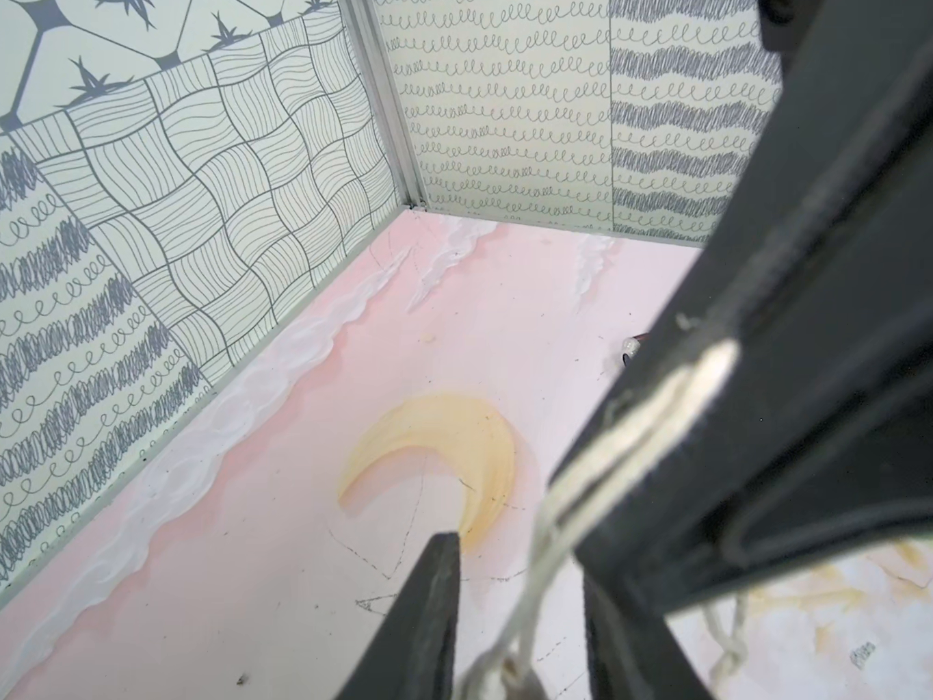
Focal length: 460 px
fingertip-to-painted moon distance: 337 mm.
